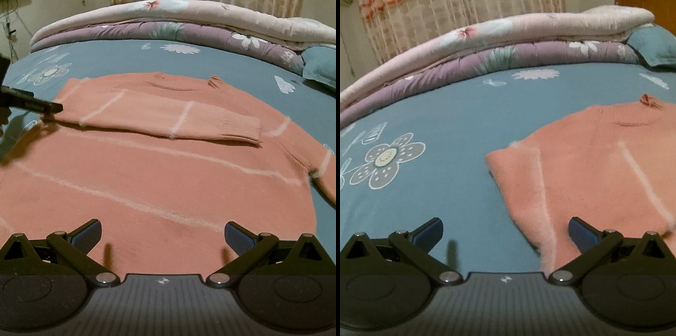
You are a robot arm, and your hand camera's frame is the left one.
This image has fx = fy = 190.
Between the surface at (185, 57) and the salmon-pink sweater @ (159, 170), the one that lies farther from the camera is the surface at (185, 57).
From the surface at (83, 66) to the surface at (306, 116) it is 63.9 cm.
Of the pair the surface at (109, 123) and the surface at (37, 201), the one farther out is the surface at (109, 123).
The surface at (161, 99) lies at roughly 32.6 cm from the camera.
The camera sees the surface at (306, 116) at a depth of 35.5 cm.
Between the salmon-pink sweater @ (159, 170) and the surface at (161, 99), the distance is 16.3 cm.
